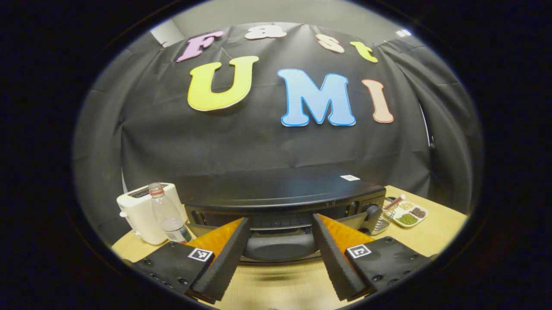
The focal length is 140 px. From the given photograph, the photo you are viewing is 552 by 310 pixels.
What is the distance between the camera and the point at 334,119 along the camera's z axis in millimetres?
533

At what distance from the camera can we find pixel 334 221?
0.116 metres

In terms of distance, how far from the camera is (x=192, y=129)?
1.542 feet

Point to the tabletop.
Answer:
[431, 234]

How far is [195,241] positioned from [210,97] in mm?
567

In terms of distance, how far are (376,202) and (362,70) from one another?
82.7 centimetres

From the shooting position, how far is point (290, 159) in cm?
53.8

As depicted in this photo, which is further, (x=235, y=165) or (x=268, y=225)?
(x=235, y=165)

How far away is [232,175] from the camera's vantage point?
0.332 meters

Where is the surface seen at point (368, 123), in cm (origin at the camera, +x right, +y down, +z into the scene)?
(45.8, -18.9, 55.1)

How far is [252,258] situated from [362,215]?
145mm

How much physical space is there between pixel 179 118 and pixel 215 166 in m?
0.288

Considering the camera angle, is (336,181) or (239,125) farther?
(239,125)

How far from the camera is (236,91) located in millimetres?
478

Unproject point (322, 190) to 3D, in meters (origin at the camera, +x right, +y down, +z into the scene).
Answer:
(0.074, 0.061, 0.207)

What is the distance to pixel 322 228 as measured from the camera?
10.6 centimetres

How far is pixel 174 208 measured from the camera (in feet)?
0.647

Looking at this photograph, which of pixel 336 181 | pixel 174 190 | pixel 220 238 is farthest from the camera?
pixel 174 190
